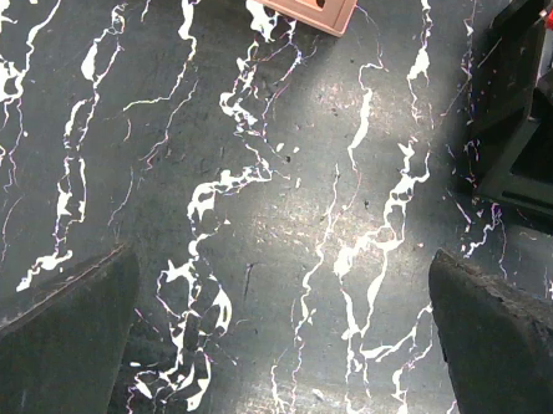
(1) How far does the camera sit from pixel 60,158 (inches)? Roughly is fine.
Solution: Approximately 13 inches.
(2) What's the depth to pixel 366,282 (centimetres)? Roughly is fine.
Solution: Somewhere near 34 centimetres.
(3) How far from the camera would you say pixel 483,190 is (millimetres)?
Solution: Maybe 325 millimetres.
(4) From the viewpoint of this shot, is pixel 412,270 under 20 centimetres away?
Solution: no
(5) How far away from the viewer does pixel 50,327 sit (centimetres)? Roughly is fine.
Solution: Depth: 10 centimetres.
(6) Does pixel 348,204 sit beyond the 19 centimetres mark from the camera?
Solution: yes
